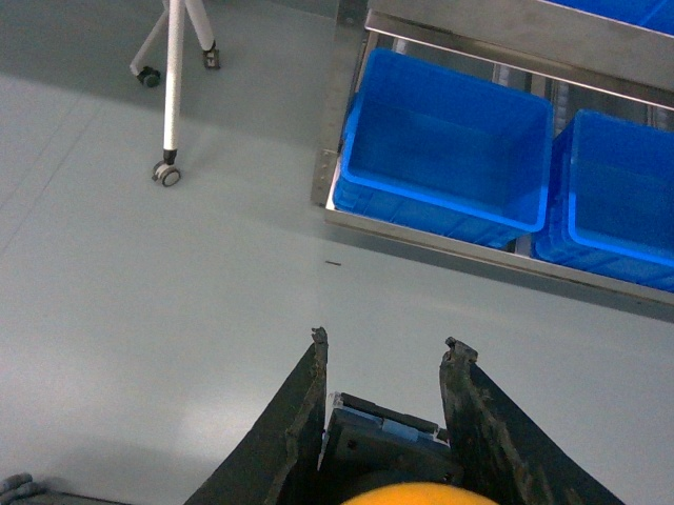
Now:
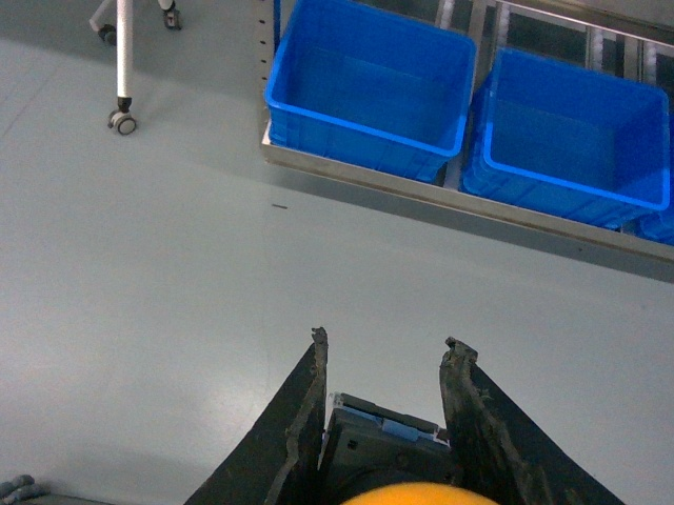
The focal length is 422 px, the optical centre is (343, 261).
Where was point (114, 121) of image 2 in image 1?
[159, 174]
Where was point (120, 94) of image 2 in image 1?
[167, 146]
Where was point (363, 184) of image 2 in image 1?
[428, 247]
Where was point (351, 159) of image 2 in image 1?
[421, 226]
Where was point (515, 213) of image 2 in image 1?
[588, 278]
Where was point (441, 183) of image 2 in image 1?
[512, 248]
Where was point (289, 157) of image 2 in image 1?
[352, 220]
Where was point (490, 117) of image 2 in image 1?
[572, 186]
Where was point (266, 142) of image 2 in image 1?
[331, 207]
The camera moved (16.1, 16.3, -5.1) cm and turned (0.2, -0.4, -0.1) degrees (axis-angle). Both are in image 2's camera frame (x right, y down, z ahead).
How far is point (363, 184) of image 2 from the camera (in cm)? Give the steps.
Same point in image 1: (428, 247)
Lens distortion: small
Corrected for the turn = (428, 247) rotated by (-0.2, 0.4, 0.1) degrees = (431, 249)
Shift in x = 431 − 363 = 68 px
Pixels from centre = 431 − 343 = 88 px
Depth = (focal length × move right − pixels from centre × move ahead) ÷ shift = (422 × 16.1 − 88 × (-5.1)) ÷ 68 = (6794.2 − (-448.8)) ÷ 68 = 7243 ÷ 68 = 106.5 cm
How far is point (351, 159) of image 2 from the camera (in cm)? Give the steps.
Same point in image 1: (421, 226)
Lens distortion: small
Corrected for the turn = (421, 226) rotated by (-0.2, 0.4, 0.1) degrees = (424, 228)
Shift in x = 424 − 351 = 73 px
Pixels from centre = 424 − 343 = 81 px
Depth = (focal length × move right − pixels from centre × move ahead) ÷ shift = (422 × 16.1 − 81 × (-5.1)) ÷ 73 = (6794.2 − (-413.1)) ÷ 73 = 7207.3 ÷ 73 = 98.7 cm
